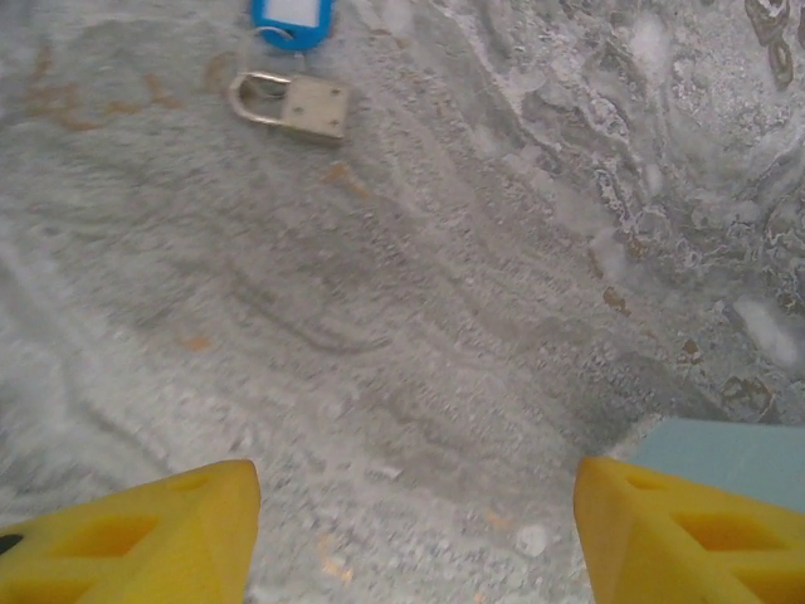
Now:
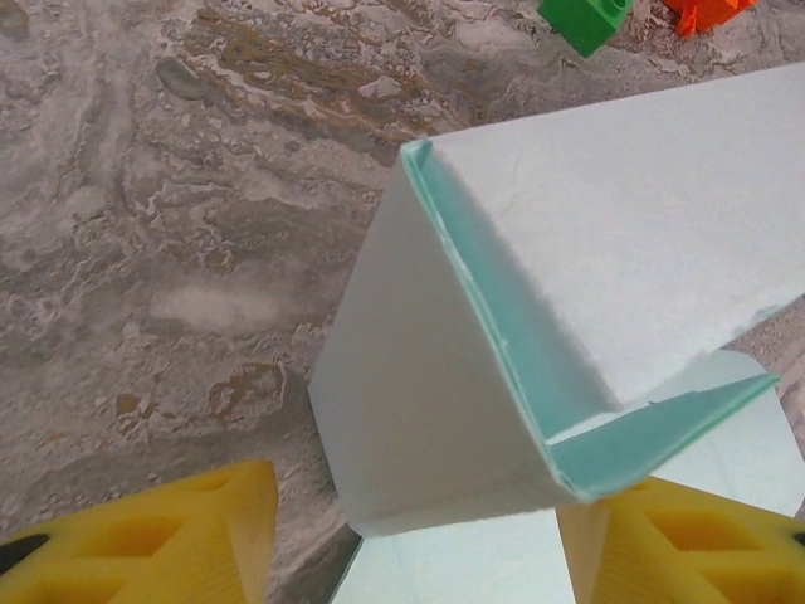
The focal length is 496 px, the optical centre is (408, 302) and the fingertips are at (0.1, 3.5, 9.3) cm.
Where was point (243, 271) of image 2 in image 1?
[793, 319]
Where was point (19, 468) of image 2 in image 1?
[627, 337]
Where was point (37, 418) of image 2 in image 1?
[650, 316]
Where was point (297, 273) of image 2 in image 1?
out of view
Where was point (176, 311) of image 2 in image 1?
[746, 314]
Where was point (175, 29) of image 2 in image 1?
out of view
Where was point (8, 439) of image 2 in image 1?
[632, 317]
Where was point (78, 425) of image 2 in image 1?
[663, 338]
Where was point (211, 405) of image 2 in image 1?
[725, 387]
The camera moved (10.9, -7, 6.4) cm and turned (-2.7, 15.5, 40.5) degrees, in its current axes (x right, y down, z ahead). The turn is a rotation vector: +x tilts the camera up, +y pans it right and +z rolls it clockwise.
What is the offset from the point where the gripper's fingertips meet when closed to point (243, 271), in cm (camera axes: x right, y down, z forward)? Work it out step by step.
Same point in image 1: (793, 319)
Lens distortion: small
With the camera's turn undone = (793, 319) rotated by (2.7, -15.5, -40.5) degrees = (549, 117)
Shift in x = 549 − 243 = 306 px
Pixels from centre = 549 − 408 = 141 px
Depth = (focal length × move right − pixels from centre × move ahead) / shift = (496 × 10.9 − 141 × 6.4) / 306 = (5406.4 − 902.4) / 306 = 4504 / 306 = 14.7 cm
Right of the camera = (x − centre x) × depth / focal length = (243 − 408) × 14.7 / 496 = -4.9 cm
Down from the camera = (y − centre y) × depth / focal length = (271 − 302) × 14.7 / 496 = -0.9 cm
Offset = (right, down, depth) − fingertips = (-4.9, -0.9, 14.7) − (0.1, 3.5, 9.3) = (-5.0, -4.4, 5.4) cm
Between the fingers? no
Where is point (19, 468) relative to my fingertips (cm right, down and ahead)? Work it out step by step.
Same point in image 1: (627, 337)
Lens distortion: small
With the camera's turn undone = (627, 337) rotated by (2.7, -15.5, -40.5) degrees = (456, 217)
Shift in x = 456 − 19 = 437 px
Pixels from centre = 456 − 408 = 48 px
Depth = (focal length × move right − pixels from centre × move ahead) / shift = (496 × 10.9 − 48 × 6.4) / 437 = (5406.4 − 307.2) / 437 = 5099.2 / 437 = 11.7 cm
Right of the camera = (x − centre x) × depth / focal length = (19 − 408) × 11.7 / 496 = -9.2 cm
Down from the camera = (y − centre y) × depth / focal length = (468 − 302) × 11.7 / 496 = 3.9 cm
Offset = (right, down, depth) − fingertips = (-9.2, 3.9, 11.7) − (0.1, 3.5, 9.3) = (-9.3, 0.4, 2.4) cm
Between the fingers? no
